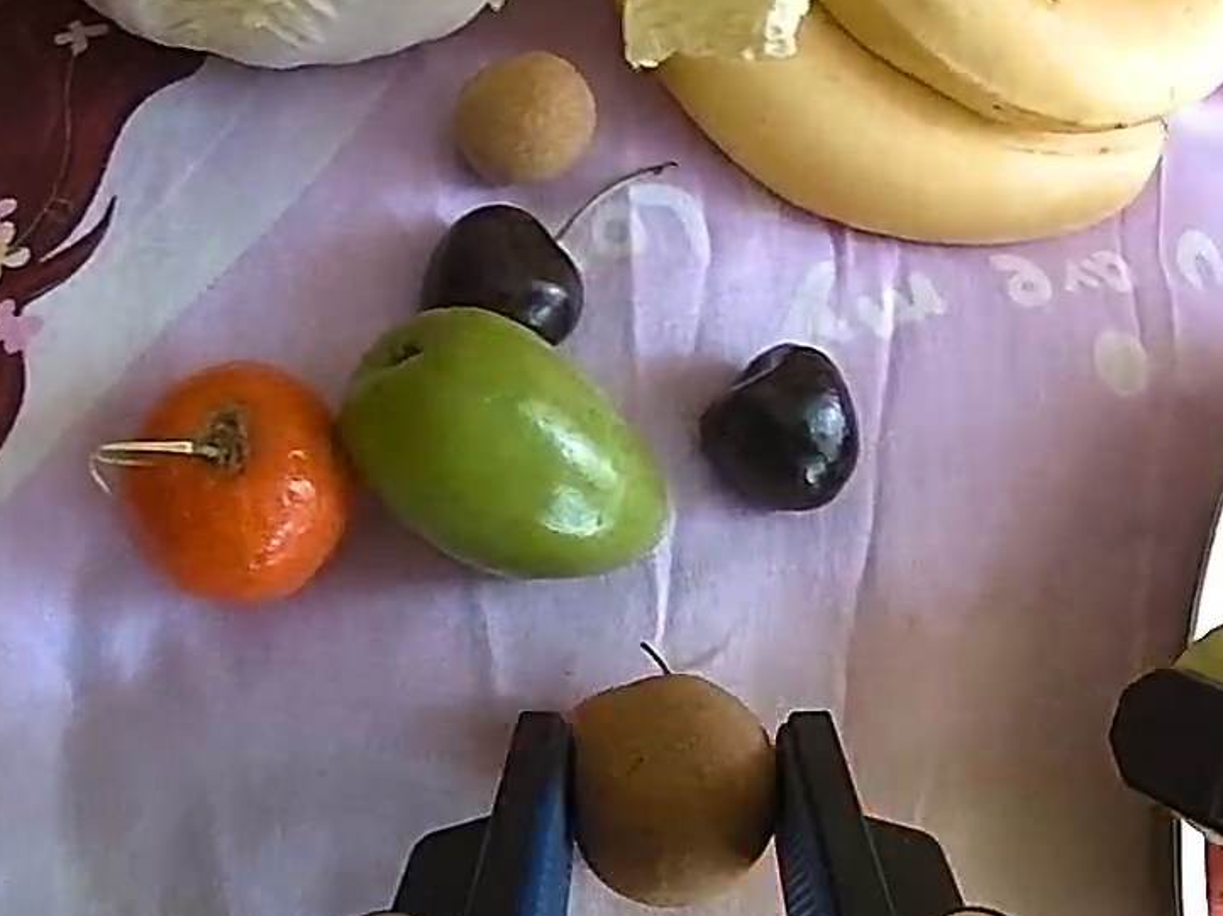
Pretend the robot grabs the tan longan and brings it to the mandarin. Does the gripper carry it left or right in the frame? left
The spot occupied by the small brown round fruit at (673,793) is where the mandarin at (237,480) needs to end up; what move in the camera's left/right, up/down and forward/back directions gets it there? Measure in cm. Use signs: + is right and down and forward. 6.2, 3.3, -3.4
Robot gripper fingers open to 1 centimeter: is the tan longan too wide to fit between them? Yes.
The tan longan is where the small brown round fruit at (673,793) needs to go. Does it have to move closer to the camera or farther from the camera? farther
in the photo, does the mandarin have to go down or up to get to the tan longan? up
